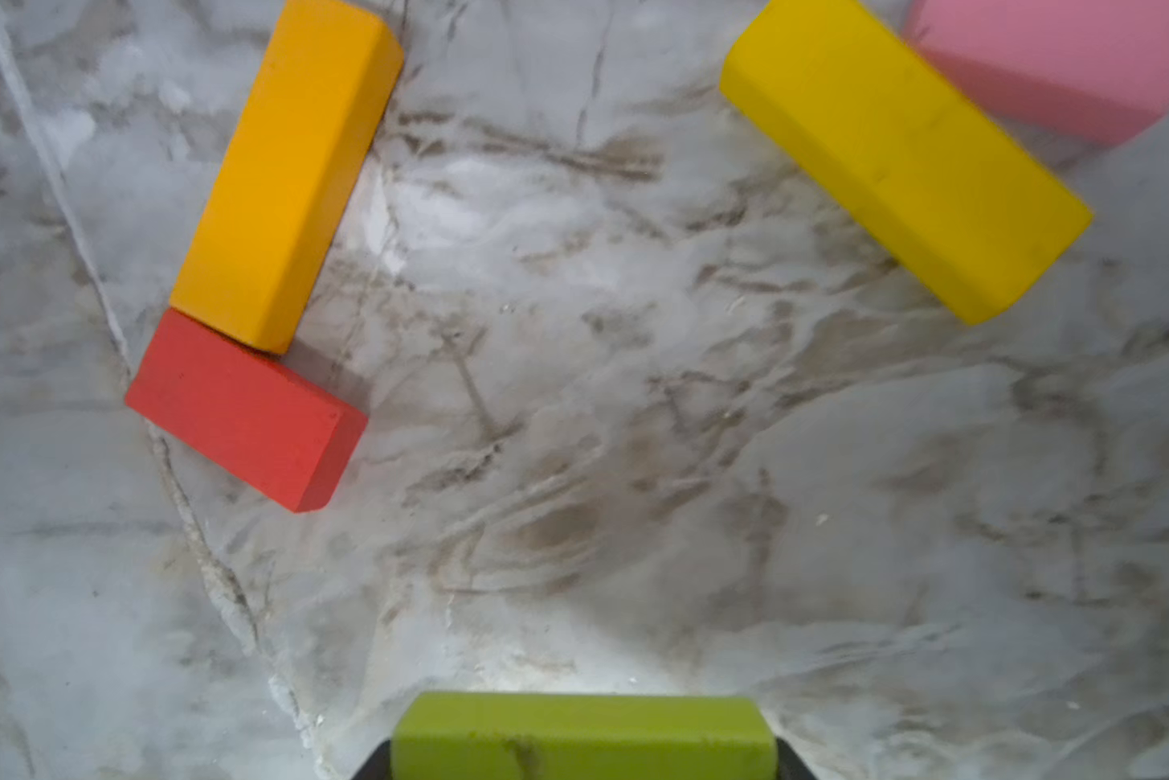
Side to side, the width of the red block at (212, 391) is about 3cm.
The real-world distance between the red block at (212, 391) and the pink block at (1069, 55) is approximately 23cm.
Along its longest axis, the red block at (212, 391) measures 6cm.
